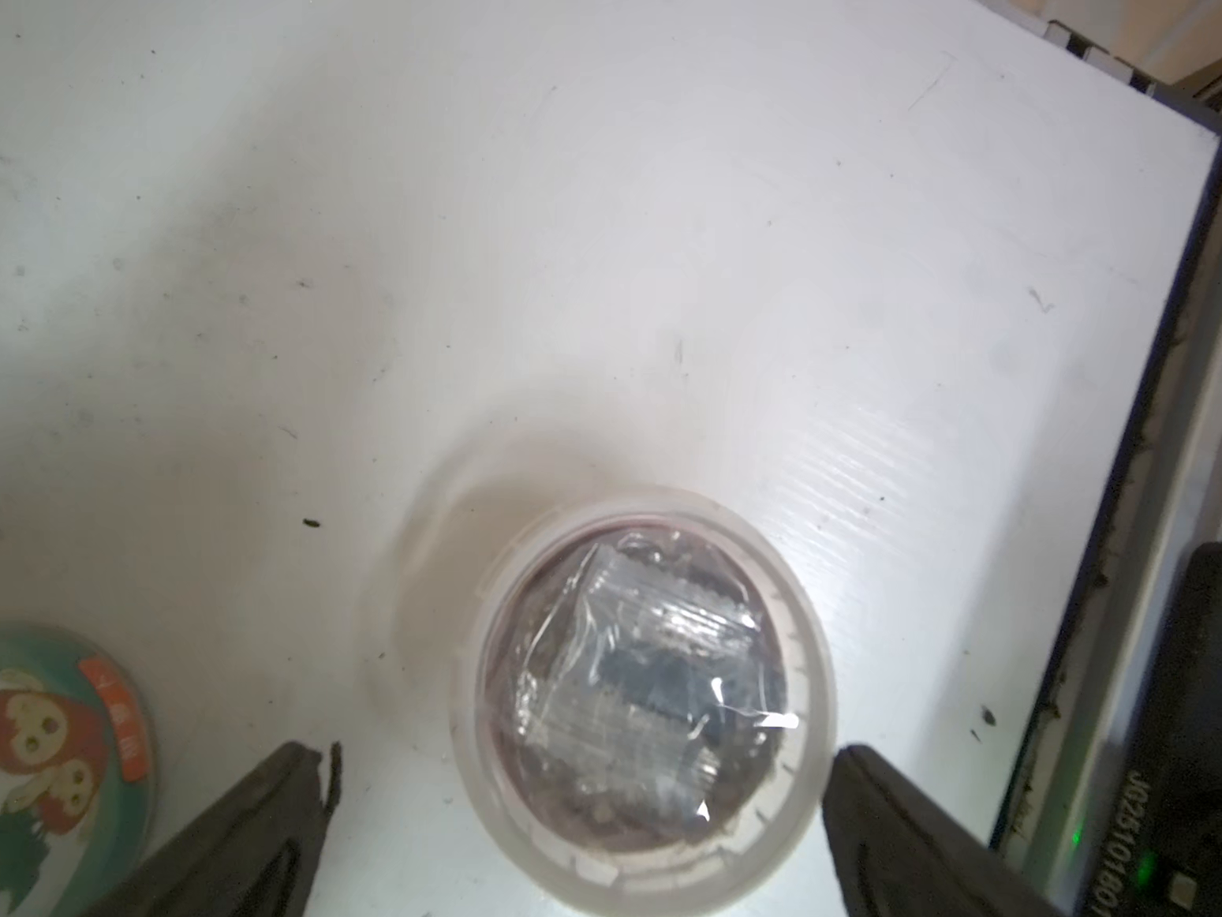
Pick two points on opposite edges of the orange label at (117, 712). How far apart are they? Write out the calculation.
Physical size ≈ 3.1 cm
Edges: (96, 657), (143, 776)
Apparent size = √((143 − 96)² + (776 − 657)²) = 128 px
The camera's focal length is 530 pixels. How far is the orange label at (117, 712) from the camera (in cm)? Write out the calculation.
Distance from the camera = focal length × physical size / apparent size = 530 × 3.1 / 128 = 12.8 cm
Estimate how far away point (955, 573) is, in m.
0.163
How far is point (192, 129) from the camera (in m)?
0.165
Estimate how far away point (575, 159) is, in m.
0.173
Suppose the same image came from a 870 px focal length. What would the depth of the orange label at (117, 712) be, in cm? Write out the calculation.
Distance from the camera = focal length × physical size / apparent size = 870 × 3.1 / 128 = 21.1 cm
